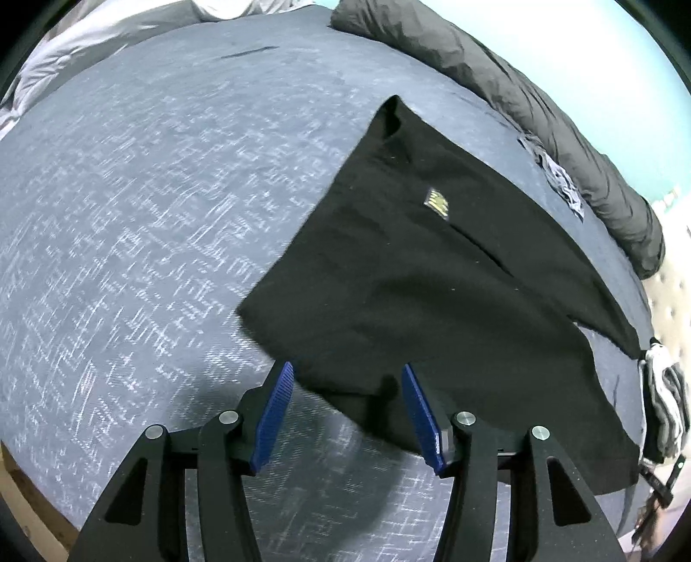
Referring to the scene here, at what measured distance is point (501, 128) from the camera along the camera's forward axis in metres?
0.551

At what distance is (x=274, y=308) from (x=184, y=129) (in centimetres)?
20.3

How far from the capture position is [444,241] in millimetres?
218

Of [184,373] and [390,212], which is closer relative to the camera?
[184,373]

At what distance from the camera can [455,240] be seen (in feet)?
0.740

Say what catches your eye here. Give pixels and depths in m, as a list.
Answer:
- small yellow label (436,201): 0.231 m
- rolled dark duvet (540,113): 0.570 m
- blue-grey bed (151,216): 0.145 m

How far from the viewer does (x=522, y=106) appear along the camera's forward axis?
0.571 m

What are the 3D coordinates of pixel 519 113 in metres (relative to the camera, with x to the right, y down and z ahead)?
(0.578, -0.603, 0.587)

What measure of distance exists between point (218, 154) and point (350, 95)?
0.248 metres

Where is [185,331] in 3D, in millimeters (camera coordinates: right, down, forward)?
(-92, 21, 131)

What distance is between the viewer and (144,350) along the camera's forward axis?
115 millimetres

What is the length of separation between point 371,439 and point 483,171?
35.2 centimetres

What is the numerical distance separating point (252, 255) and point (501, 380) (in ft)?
0.715

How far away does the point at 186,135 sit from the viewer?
7.16 inches

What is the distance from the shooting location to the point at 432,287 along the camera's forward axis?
19.3 cm

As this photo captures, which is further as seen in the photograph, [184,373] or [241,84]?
[241,84]

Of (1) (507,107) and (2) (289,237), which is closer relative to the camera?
(2) (289,237)

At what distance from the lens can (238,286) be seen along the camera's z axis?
15.5 centimetres
